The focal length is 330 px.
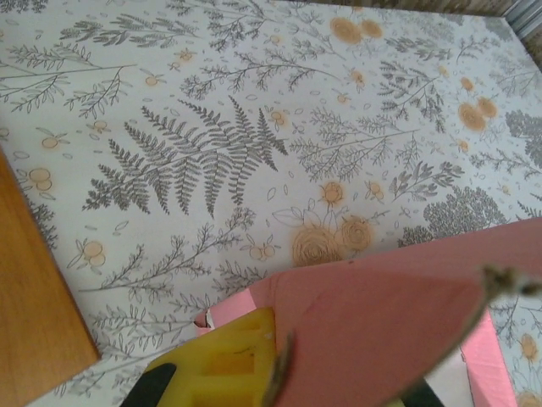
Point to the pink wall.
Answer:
(381, 326)

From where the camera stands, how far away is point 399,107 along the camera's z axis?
0.354 metres

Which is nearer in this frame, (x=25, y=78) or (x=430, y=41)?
(x=25, y=78)

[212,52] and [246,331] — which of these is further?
[212,52]

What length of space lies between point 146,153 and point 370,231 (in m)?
0.188

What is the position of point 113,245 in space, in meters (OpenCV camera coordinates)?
(-0.101, 0.026, 0.208)

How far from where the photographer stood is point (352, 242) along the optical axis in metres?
0.269

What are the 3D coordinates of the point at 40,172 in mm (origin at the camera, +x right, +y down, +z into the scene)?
(-150, -20, 210)

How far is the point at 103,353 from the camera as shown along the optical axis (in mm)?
185

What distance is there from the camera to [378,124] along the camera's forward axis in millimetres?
332

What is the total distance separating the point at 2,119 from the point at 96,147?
0.194 feet

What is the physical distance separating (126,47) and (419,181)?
288 mm

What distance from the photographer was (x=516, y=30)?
1.791 ft

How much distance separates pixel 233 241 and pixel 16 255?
0.124m

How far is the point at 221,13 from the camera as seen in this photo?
31.9 centimetres

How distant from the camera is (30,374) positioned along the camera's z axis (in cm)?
15.7

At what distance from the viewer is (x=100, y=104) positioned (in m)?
0.241

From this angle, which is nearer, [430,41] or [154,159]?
[154,159]
